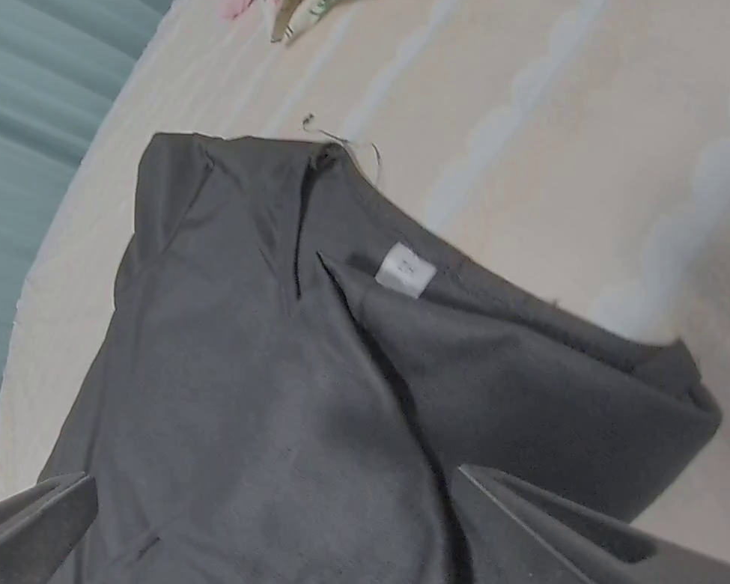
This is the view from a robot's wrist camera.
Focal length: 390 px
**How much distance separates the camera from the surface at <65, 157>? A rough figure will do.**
Approximately 117 cm

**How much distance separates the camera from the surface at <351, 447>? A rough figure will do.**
Approximately 13 cm

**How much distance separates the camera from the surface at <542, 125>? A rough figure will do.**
Approximately 14 cm

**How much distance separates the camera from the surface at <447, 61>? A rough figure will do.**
Approximately 17 cm

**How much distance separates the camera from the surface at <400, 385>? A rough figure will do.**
Approximately 13 cm

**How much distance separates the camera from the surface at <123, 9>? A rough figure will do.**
Approximately 98 cm

